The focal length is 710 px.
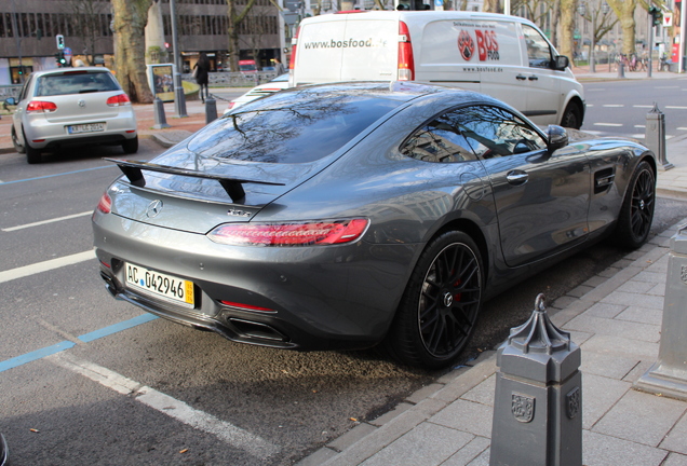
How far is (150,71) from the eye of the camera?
78.9 ft

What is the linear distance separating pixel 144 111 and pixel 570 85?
14.8 meters

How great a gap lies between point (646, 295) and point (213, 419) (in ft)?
10.0

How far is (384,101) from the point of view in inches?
164

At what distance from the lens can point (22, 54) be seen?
257ft

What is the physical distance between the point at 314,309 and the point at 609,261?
3525 millimetres

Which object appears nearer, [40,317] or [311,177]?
[311,177]

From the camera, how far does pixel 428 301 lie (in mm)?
3645

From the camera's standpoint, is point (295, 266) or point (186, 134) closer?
point (295, 266)

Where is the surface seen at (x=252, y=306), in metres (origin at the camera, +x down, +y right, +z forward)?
(0.33, -0.41, 3.21)

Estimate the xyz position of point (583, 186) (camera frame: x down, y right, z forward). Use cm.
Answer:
(-33, 169, 500)

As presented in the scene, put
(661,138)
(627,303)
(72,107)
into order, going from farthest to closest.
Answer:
(72,107)
(661,138)
(627,303)

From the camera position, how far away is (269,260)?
3115 millimetres

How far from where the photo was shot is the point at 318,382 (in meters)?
3.67

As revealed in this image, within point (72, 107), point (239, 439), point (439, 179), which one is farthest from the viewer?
point (72, 107)

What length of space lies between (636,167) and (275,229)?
374 centimetres

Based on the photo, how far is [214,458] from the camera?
2.94 m

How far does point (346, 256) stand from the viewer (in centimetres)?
318

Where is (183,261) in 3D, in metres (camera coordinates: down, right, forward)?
(0.13, -0.75, 3.32)

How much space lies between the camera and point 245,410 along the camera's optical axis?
3357 millimetres

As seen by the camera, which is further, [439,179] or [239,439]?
[439,179]

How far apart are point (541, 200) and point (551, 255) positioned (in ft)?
1.43

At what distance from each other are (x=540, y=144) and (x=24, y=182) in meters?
8.18
